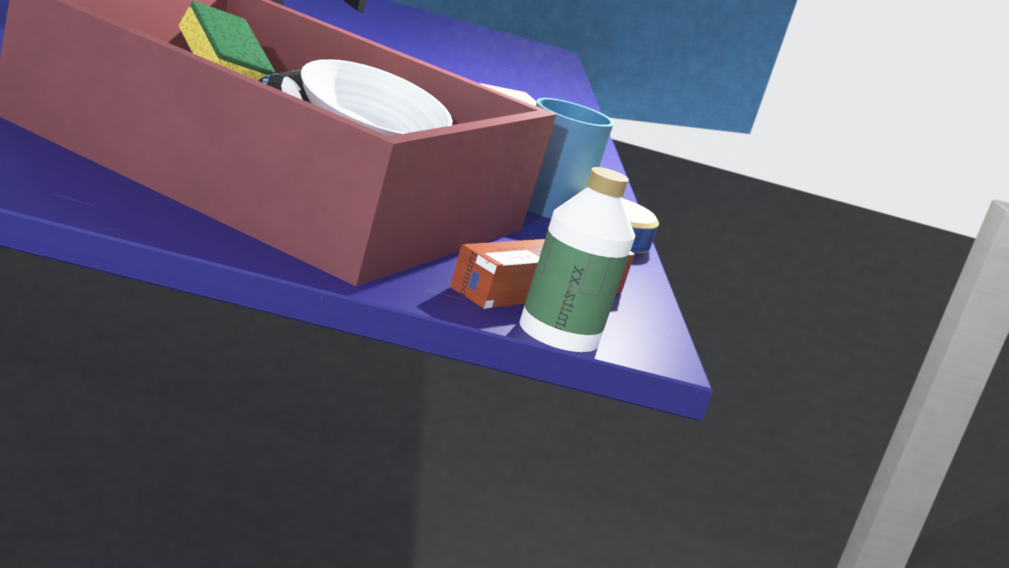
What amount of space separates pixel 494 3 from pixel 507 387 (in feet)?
9.36

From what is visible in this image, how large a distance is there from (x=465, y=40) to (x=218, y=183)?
3.743 ft

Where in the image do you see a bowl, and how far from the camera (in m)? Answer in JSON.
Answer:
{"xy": [372, 97], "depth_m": 1.277}

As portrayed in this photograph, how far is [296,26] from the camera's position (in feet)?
4.62

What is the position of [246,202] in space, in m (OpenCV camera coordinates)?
(-0.210, -0.067, 1.120)

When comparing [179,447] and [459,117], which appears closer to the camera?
[459,117]

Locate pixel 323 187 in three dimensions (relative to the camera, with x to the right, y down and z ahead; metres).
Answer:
(-0.142, -0.076, 1.083)

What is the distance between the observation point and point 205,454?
2506 mm

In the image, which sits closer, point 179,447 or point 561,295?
point 561,295

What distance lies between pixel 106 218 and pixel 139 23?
13.07 inches

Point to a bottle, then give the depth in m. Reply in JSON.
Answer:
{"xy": [580, 266], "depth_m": 1.063}

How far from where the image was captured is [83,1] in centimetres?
125.5

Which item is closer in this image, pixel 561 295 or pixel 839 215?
pixel 561 295

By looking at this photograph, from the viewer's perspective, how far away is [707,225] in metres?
5.02

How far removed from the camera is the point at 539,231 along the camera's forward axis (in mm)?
1360

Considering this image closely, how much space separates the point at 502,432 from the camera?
2.94 meters

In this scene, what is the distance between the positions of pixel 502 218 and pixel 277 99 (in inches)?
11.28

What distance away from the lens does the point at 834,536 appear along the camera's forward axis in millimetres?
2922

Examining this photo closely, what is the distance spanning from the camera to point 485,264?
1.11 meters
